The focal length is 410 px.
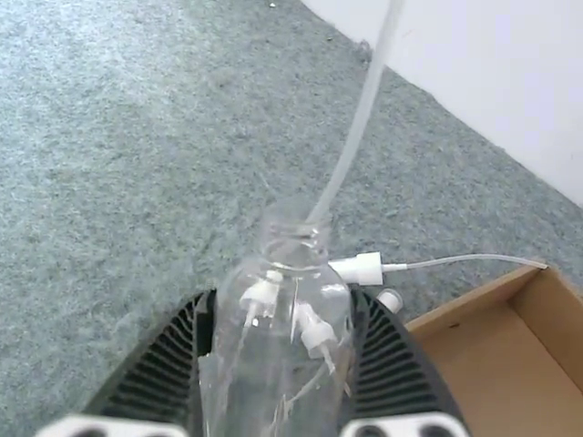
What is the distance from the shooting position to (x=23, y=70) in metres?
0.36

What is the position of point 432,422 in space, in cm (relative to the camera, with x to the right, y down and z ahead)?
(2.4, 3.7, 7.5)

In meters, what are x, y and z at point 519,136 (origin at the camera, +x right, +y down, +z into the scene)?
(0.228, -0.087, 0.429)

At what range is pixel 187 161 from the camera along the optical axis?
0.33 metres

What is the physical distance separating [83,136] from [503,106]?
0.40 m

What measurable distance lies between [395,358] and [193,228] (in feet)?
0.74

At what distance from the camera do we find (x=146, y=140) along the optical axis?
33.6cm

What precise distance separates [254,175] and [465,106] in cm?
26.7

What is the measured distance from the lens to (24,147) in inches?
12.39

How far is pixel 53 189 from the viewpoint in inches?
11.69

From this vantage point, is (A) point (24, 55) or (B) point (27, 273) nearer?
(B) point (27, 273)

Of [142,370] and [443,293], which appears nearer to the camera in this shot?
[142,370]

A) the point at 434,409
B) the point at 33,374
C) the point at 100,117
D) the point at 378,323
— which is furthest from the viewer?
the point at 100,117

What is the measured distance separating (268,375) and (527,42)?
0.42m

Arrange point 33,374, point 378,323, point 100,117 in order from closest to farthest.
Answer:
1. point 378,323
2. point 33,374
3. point 100,117

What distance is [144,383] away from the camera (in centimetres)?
8.5

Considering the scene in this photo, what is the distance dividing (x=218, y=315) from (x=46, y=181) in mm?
245

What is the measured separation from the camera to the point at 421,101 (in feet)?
1.47

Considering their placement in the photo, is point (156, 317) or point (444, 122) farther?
point (444, 122)

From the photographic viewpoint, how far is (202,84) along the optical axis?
38.8 cm

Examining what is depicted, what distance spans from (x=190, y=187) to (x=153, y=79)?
132 mm

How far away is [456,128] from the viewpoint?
0.43m

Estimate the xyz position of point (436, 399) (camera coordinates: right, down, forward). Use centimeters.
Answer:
(2.7, 3.5, 8.1)
